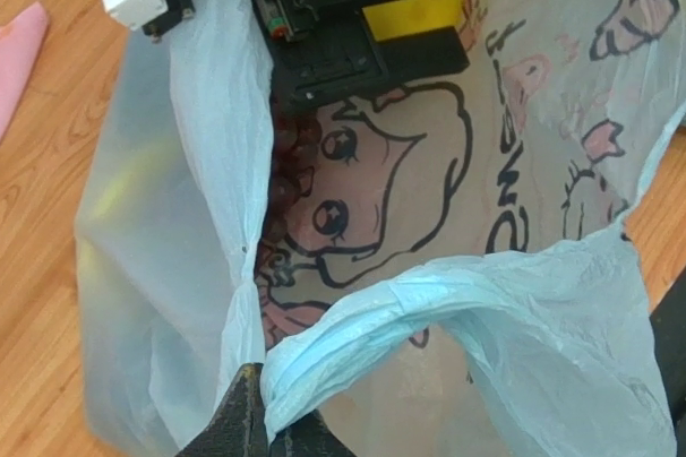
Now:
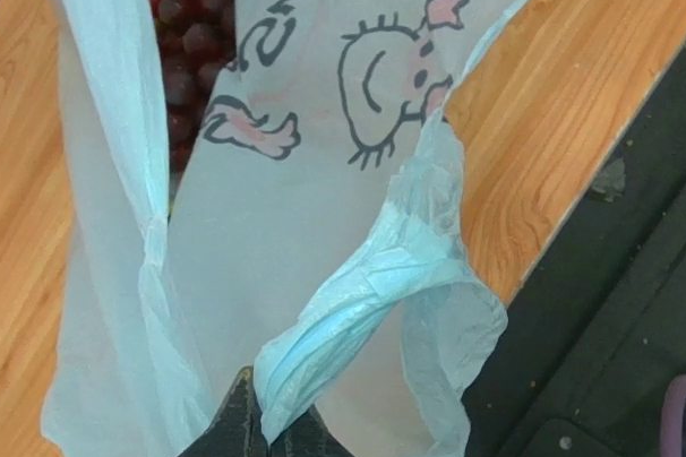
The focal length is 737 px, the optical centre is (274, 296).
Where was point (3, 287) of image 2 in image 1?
out of view
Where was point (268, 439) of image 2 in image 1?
on the gripper
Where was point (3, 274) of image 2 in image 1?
out of view
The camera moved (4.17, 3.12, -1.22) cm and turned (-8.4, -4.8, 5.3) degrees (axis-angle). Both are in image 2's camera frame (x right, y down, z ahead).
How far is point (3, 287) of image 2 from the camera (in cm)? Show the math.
In image 1: out of view, so can't triangulate
Depth ≈ 50.4 cm
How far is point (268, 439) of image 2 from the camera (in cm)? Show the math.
In image 1: it moves with the camera, so can't triangulate
Depth ≈ 11.0 cm
